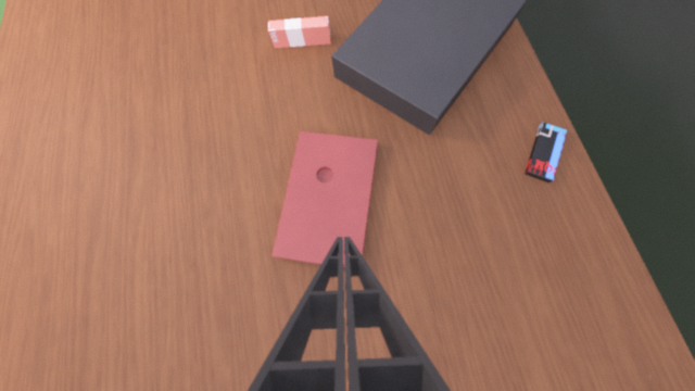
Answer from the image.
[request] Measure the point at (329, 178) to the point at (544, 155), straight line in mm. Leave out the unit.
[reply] 198
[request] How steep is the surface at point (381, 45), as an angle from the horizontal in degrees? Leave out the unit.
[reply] 0
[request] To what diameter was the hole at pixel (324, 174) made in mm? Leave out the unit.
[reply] 16
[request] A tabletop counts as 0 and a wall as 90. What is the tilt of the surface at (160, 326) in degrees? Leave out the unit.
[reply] 0
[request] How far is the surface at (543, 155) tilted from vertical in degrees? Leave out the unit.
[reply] 90
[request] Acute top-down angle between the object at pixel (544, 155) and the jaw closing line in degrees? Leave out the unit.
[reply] 64
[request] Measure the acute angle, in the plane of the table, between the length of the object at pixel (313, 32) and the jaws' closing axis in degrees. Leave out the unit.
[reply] 1
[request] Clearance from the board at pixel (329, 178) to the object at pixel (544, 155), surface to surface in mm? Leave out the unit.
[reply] 137
